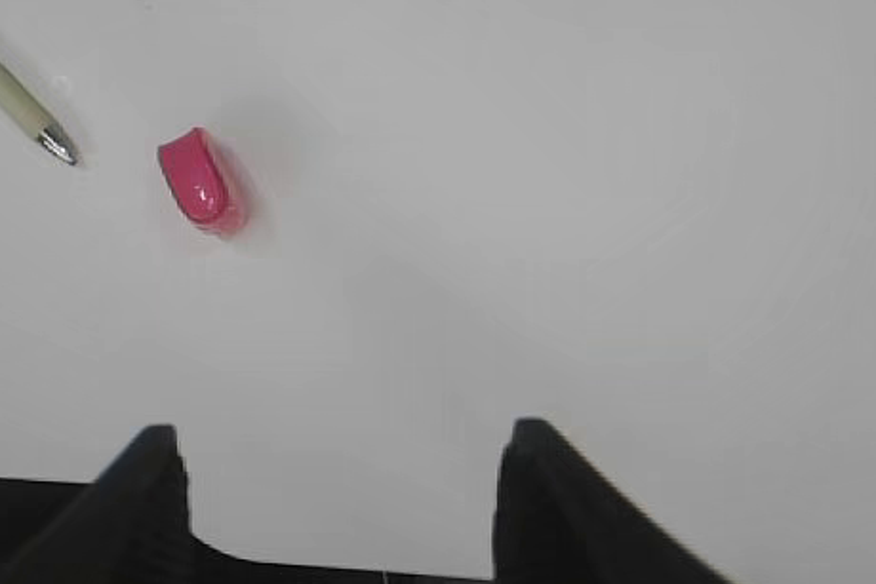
Prompt: Is the pink sharpener right of the gripper or left of it?
Response: left

Prompt: How far in the gripper's pointing direction does the pink sharpener lie beyond the fingertips, in centimeters?
Response: 21.4 cm

